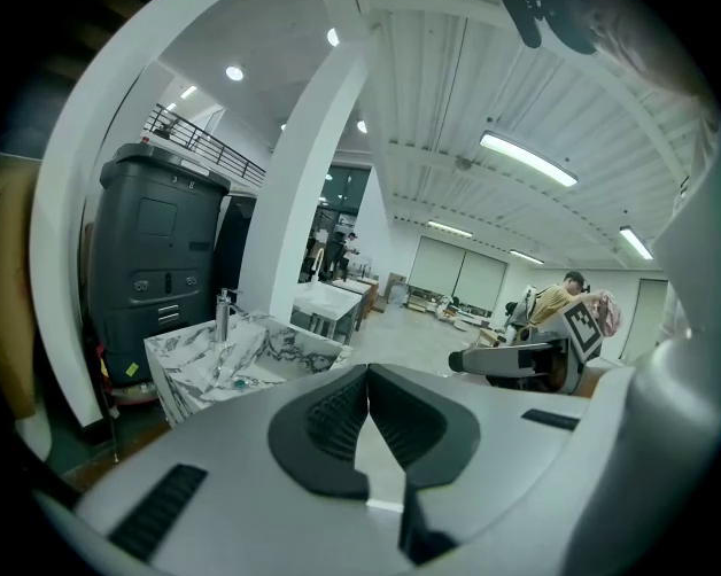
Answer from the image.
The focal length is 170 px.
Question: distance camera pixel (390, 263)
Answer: 17.6 feet

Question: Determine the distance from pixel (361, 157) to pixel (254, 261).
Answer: 21.1 feet

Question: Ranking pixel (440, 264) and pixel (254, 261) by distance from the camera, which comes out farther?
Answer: Pixel (440, 264)

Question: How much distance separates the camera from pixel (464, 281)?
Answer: 16.3 feet

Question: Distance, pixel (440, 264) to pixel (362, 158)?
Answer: 15.1 feet

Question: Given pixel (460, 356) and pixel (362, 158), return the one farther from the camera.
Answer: Pixel (362, 158)

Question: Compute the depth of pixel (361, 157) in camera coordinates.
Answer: 17.4 feet

